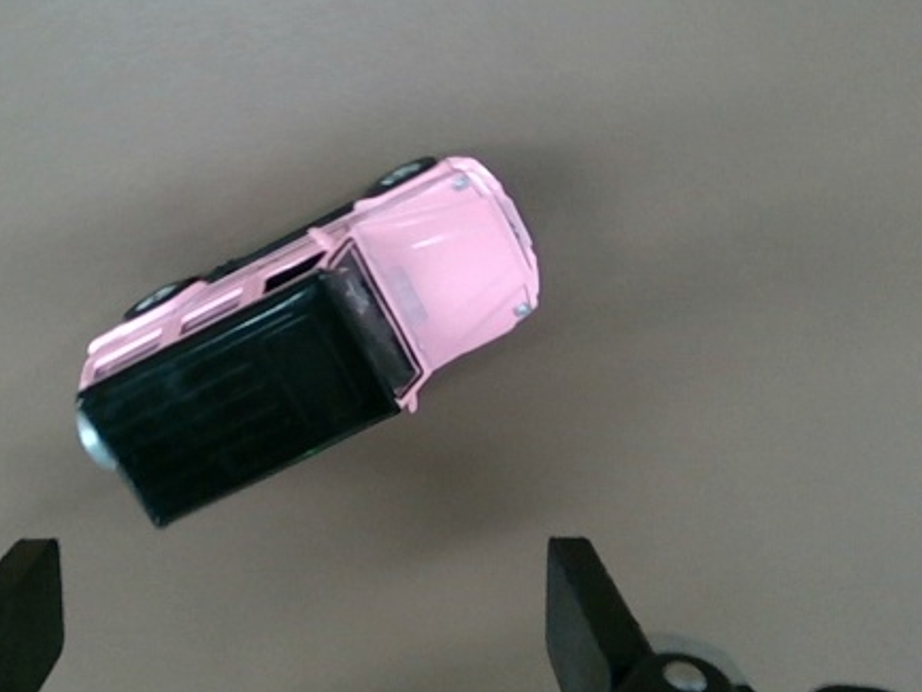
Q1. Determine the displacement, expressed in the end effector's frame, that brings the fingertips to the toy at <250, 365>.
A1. left 1.6 centimeters, up 2.9 centimeters and forward 3.7 centimeters

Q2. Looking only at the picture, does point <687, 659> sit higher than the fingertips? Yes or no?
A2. no

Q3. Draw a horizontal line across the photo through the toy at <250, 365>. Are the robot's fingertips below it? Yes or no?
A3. yes

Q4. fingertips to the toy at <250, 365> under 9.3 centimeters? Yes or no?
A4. yes

